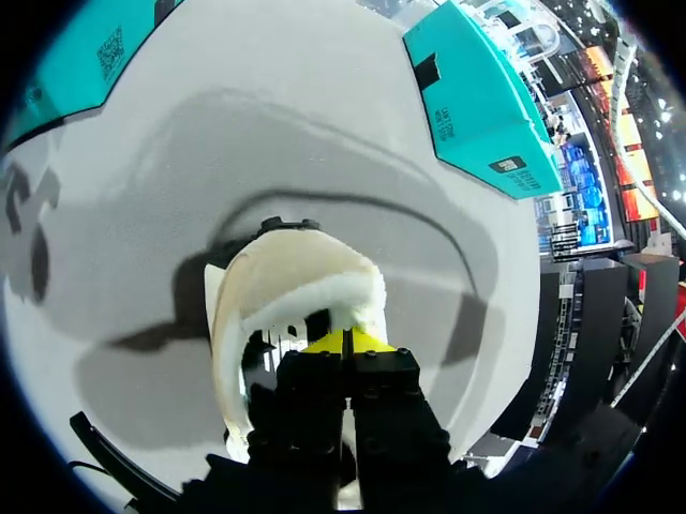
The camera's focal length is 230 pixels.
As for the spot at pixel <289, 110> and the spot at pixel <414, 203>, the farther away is the spot at pixel <414, 203>.
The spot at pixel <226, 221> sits 15 cm from the camera.
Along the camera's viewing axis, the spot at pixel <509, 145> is 21 cm out.
